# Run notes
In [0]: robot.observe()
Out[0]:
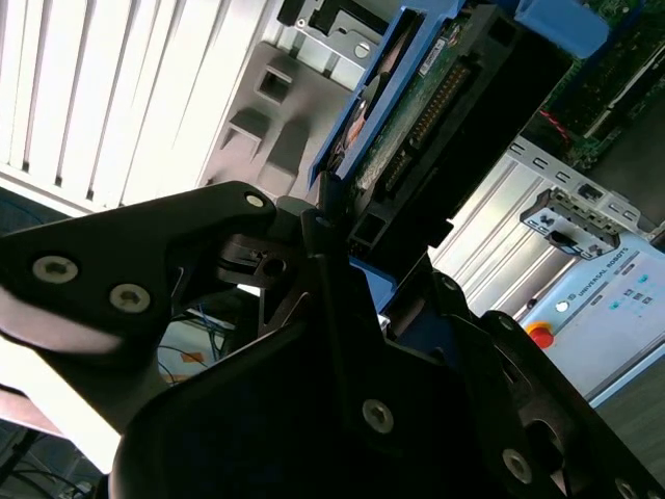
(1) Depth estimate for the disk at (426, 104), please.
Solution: 11.0 centimeters
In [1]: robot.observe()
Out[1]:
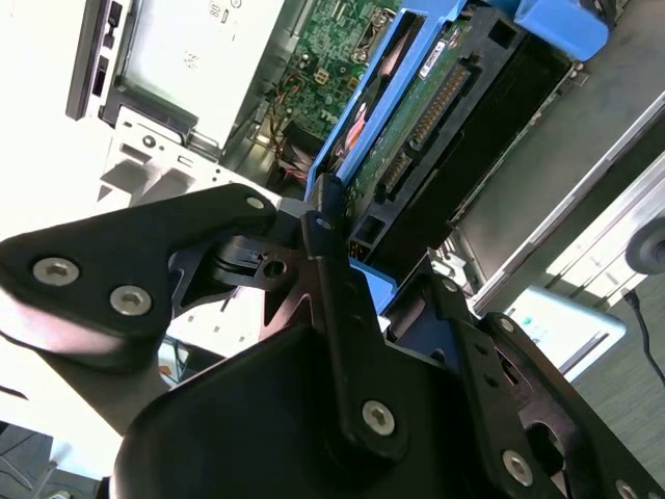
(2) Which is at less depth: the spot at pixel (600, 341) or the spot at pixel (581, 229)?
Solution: the spot at pixel (581, 229)
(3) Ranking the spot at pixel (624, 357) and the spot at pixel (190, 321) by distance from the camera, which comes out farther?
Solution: the spot at pixel (624, 357)
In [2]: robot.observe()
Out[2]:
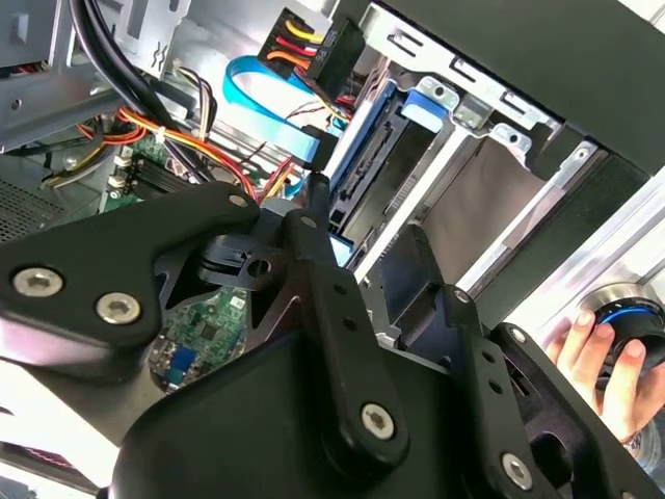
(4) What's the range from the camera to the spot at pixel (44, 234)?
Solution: 7.3 centimeters
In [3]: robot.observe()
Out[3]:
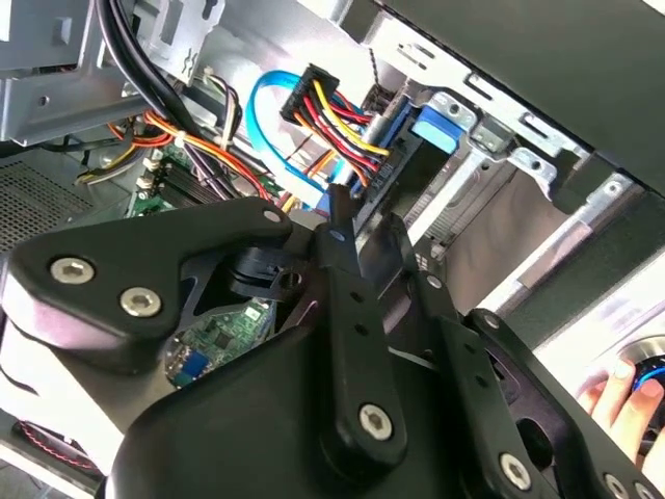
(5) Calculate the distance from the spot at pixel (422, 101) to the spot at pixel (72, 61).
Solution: 18.2 centimeters
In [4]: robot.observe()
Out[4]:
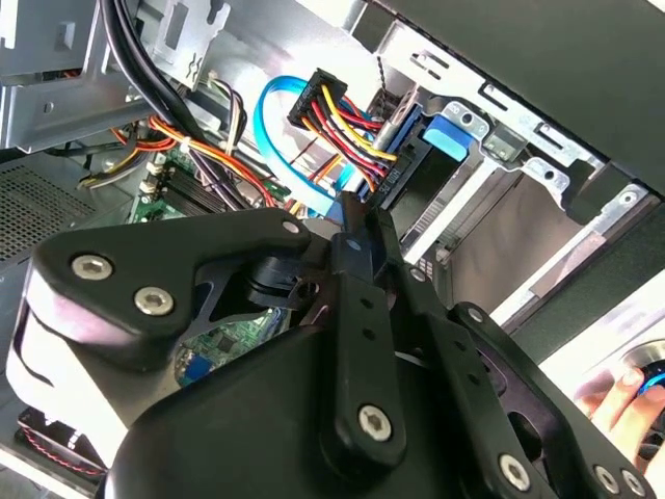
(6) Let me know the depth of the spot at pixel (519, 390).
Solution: 10.2 centimeters
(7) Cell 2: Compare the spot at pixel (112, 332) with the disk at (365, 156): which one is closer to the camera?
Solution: the spot at pixel (112, 332)
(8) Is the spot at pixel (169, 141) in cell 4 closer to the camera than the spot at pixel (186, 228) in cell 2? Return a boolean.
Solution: false
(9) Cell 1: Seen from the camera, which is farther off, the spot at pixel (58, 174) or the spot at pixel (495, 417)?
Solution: the spot at pixel (58, 174)
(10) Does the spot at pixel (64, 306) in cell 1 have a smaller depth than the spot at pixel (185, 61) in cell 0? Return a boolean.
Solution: true
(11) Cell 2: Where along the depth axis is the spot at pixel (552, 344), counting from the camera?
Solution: 40.7 centimeters
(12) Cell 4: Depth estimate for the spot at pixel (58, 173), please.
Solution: 35.0 centimeters
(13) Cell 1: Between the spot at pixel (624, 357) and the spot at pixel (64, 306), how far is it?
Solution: 216.9 centimeters
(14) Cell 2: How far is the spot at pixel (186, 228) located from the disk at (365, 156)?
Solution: 10.7 centimeters
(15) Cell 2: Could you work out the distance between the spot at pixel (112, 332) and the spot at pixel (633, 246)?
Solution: 41.3 centimeters
